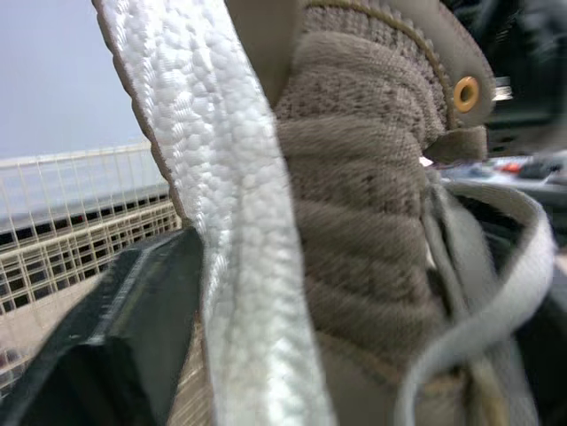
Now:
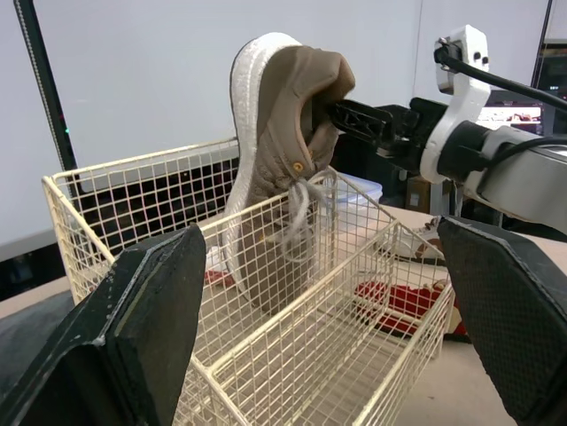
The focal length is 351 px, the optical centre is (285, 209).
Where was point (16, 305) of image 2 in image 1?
out of view
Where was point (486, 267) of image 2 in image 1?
on the gripper
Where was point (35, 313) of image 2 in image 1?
out of view
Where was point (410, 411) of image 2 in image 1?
out of view
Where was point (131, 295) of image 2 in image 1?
on the gripper
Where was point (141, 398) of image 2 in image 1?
on the gripper
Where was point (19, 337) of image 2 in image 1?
out of view
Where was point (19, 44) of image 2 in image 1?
out of view
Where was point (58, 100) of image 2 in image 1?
out of view
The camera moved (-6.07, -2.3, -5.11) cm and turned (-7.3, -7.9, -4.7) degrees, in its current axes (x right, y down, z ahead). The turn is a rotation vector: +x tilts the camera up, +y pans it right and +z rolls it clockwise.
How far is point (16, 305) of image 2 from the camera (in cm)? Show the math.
Match in image 1: out of view, so can't triangulate
Depth ≈ 48.2 cm
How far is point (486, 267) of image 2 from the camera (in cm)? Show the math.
Match in image 1: it moves with the camera, so can't triangulate
Depth ≈ 7.5 cm
